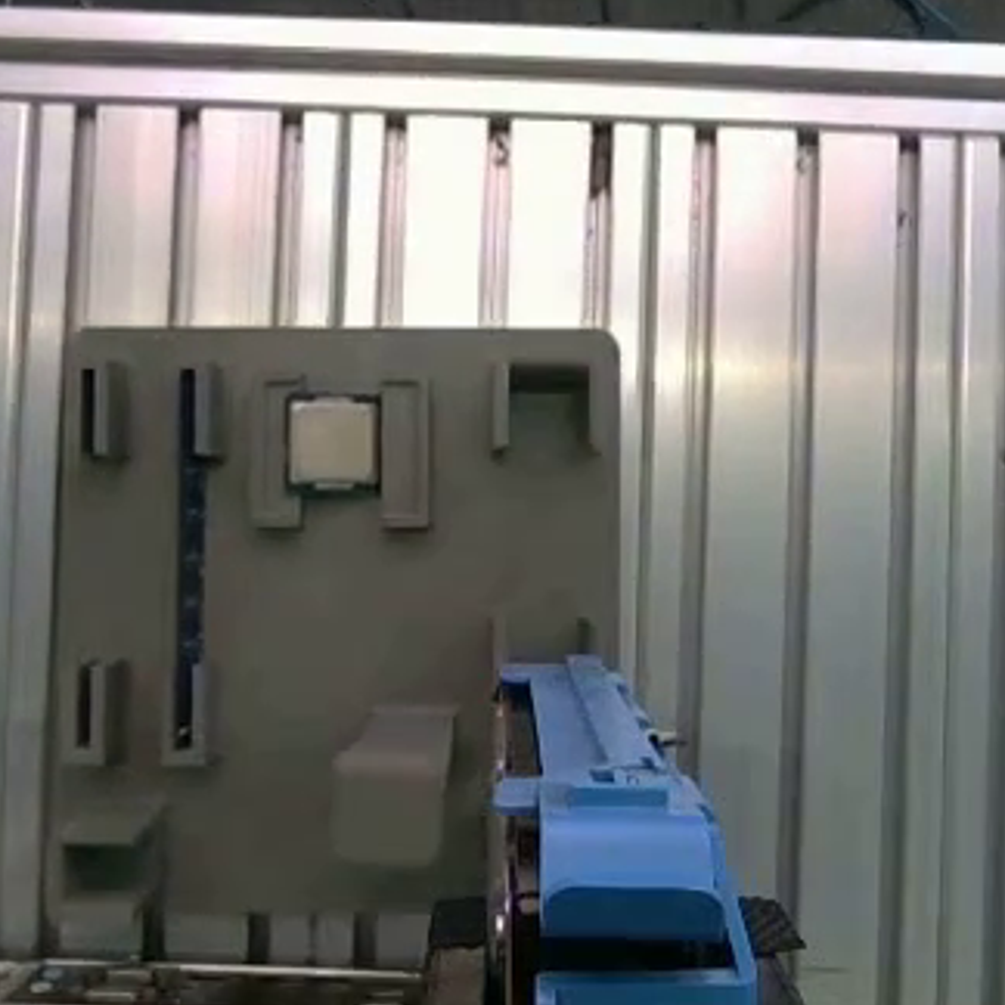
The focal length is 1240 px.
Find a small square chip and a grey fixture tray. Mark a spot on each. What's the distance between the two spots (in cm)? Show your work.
Small square chip: pixel (336, 442), depth: about 45.2 cm
Grey fixture tray: pixel (348, 625), depth: about 45.8 cm
Gap in the image plane: about 6.8 cm
Depth gap = 45.8 - 45.2 = 0.6 cm
Straight-line distance = sqrt(gap in the image plane^2 + depth gap^2) = sqrt(6.8^2 + 0.6^2) = 6.8 cm
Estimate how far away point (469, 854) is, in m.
0.455
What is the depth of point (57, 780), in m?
0.460
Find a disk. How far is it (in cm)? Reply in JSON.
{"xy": [609, 950], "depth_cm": 12.3}
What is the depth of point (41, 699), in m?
0.464
